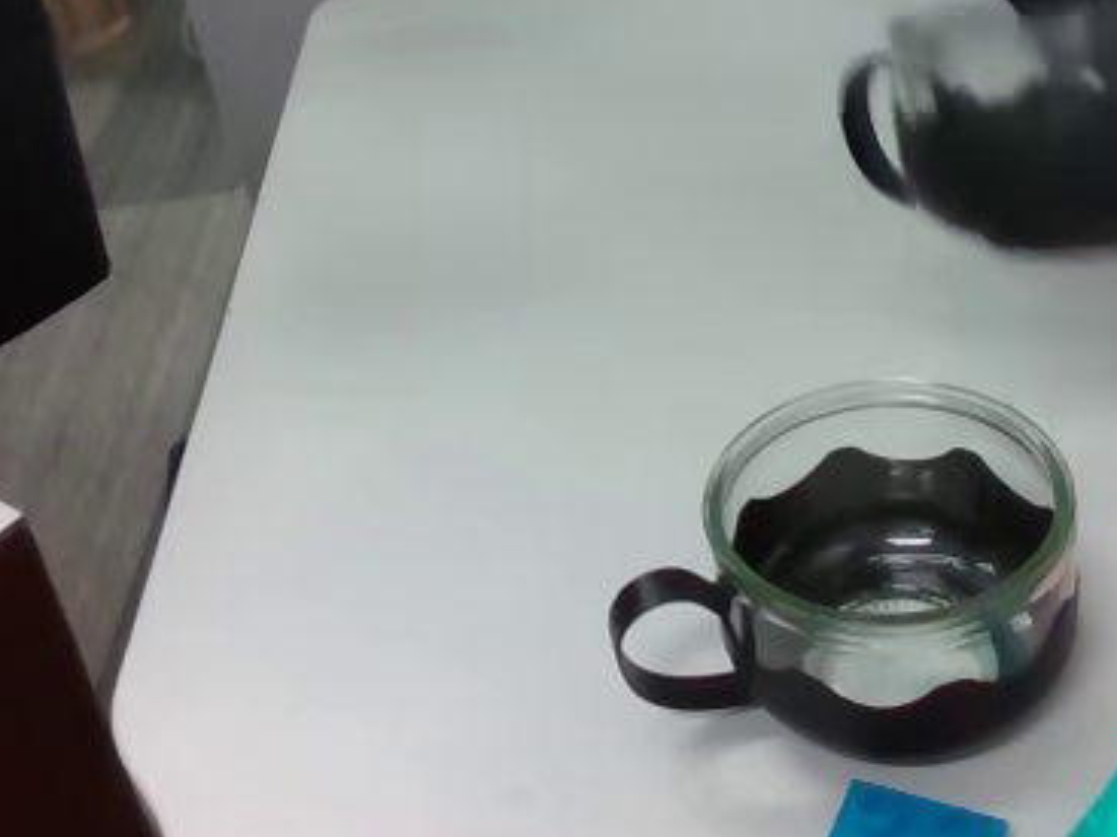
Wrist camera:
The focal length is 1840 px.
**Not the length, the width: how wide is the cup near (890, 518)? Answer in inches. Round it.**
3 in.

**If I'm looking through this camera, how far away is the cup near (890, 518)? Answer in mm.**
412 mm.

